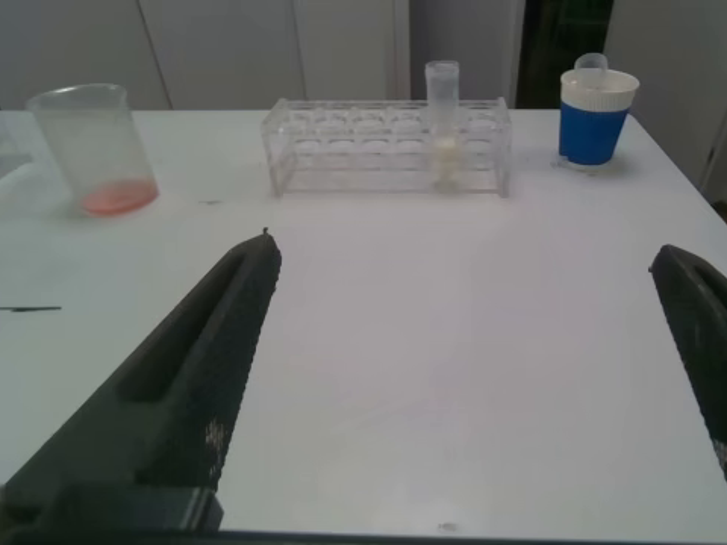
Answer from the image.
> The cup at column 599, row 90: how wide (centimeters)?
~6.8 cm
